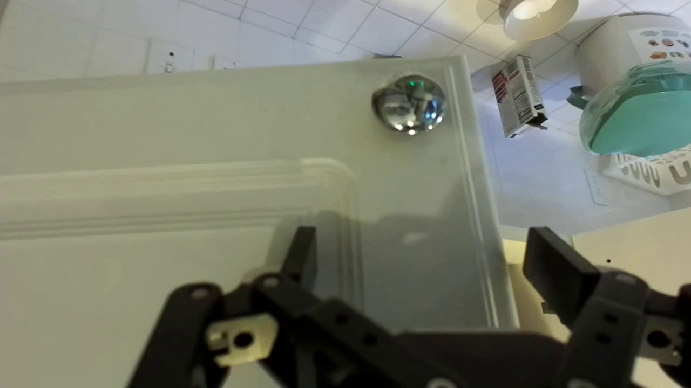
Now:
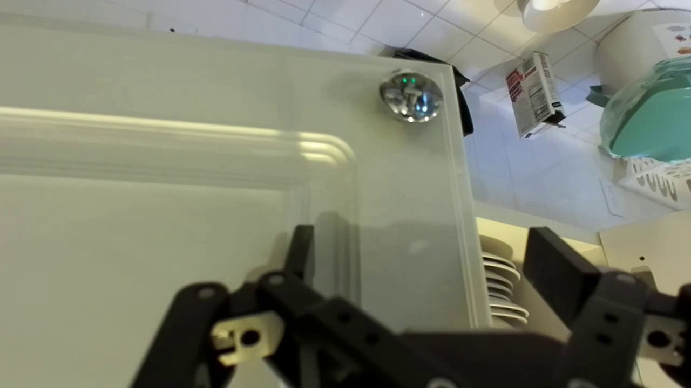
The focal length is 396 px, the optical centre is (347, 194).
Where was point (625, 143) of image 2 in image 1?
[603, 143]
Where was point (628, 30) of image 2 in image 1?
[605, 35]
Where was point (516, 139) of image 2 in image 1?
[502, 139]
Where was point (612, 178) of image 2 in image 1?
[597, 168]
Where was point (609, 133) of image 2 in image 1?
[588, 134]
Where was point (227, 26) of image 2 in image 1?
[222, 45]
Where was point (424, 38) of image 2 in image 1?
[411, 46]
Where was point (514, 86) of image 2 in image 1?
[500, 88]
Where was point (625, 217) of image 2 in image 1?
[609, 206]
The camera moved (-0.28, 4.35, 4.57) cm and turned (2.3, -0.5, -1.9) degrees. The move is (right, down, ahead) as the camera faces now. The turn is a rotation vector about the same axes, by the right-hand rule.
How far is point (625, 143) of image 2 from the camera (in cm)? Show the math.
Same point in image 1: (603, 143)
Lens distortion: small
Without the rotation = (603, 143) rotated by (-2.3, 0.5, 1.9) degrees = (608, 167)
Disparity in y = 167 - 143 = 24 px
Pixels from centre = 167 - 194 = -27 px
Depth = (focal length * move down - pixels from centre * move ahead) / disparity = (396 * 4.35 - (-27) * 4.57) / 24 = (1722.6 - (-123.39)) / 24 = 1845.99 / 24 = 76.9 cm
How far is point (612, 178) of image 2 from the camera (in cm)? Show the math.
Same point in image 1: (597, 168)
Lens distortion: small
Without the rotation = (597, 168) rotated by (-2.3, 0.5, 1.9) degrees = (602, 192)
Disparity in y = 192 - 178 = 14 px
Pixels from centre = 192 - 194 = -2 px
Depth = (focal length * move down - pixels from centre * move ahead) / disparity = (396 * 4.35 - (-2) * 4.57) / 14 = (1722.6 - (-9.14)) / 14 = 1731.74 / 14 = 123.7 cm
